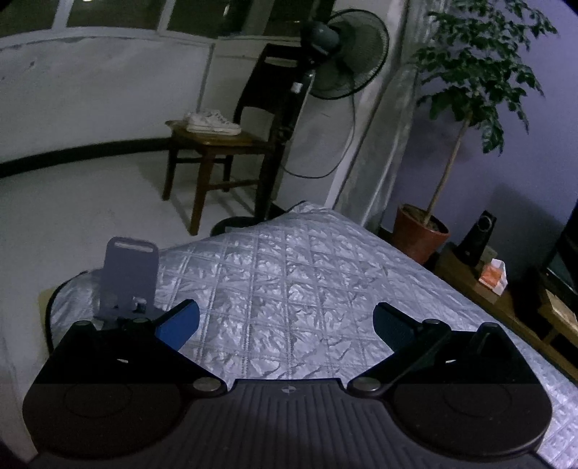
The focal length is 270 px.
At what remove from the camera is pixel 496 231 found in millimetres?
1055

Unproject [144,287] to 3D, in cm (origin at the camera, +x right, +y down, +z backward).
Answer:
(-13.8, 4.3, -23.1)

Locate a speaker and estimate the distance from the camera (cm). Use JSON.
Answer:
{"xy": [477, 238], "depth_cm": 96.9}

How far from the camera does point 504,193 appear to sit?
3.283 ft

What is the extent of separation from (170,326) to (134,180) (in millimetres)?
1747

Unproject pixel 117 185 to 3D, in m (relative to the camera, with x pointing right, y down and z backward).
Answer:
(-1.053, -0.358, -1.405)

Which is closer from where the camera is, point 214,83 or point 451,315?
point 451,315

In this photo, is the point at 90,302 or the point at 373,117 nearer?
the point at 90,302

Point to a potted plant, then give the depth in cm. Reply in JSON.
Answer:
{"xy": [423, 235], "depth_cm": 94.2}

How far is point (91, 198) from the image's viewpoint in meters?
1.231

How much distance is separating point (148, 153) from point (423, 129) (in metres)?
2.002

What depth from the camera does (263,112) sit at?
130.4cm

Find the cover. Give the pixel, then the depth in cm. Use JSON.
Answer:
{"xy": [289, 281], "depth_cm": 42.6}

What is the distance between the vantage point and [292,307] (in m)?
0.377

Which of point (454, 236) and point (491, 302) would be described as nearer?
point (491, 302)

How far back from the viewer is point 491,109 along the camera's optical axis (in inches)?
27.01

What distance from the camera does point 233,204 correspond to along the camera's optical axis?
1527 millimetres

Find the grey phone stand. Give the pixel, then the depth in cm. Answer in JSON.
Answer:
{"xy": [130, 278], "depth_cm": 22.8}

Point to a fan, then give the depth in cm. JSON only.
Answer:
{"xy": [343, 58], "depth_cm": 83.0}

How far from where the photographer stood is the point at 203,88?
1900 millimetres

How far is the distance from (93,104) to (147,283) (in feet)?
6.747

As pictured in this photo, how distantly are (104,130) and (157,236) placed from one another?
4.154ft
